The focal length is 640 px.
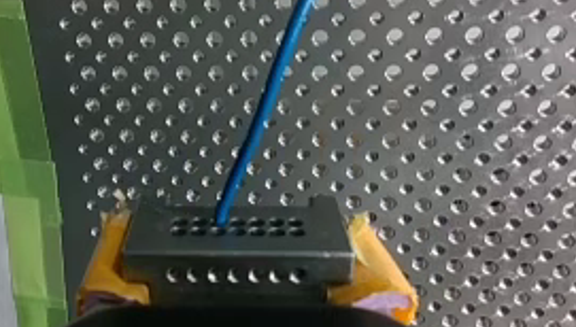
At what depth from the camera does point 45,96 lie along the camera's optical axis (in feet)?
1.27

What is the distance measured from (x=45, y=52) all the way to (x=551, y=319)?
0.35 meters

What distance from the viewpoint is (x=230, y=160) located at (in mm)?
391

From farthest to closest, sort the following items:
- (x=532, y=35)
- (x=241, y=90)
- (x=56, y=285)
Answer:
(x=56, y=285) > (x=241, y=90) > (x=532, y=35)

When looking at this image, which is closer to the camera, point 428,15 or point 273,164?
point 428,15

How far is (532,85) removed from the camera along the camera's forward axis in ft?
1.18

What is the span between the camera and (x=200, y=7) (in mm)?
355

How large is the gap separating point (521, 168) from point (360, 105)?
0.10 metres

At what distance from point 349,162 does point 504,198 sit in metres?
0.09

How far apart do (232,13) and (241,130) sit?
70 millimetres

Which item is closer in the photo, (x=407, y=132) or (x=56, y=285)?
(x=407, y=132)

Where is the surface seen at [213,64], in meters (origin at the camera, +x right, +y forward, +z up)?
(-0.043, 0.368, 0.057)

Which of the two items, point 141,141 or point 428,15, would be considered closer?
point 428,15

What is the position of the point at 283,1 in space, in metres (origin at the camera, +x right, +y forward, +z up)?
(-0.002, 0.350, 0.089)

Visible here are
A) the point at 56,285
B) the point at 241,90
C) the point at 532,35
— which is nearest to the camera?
the point at 532,35

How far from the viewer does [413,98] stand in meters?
0.36

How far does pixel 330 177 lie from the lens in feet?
1.27

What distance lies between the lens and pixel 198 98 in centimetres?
37.7

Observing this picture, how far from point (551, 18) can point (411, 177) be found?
0.11 metres

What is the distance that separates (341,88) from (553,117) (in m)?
0.11

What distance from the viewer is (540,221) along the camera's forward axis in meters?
0.39

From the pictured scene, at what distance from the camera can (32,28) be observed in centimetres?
37.0

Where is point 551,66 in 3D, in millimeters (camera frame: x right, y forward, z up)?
(139, 353, 51)
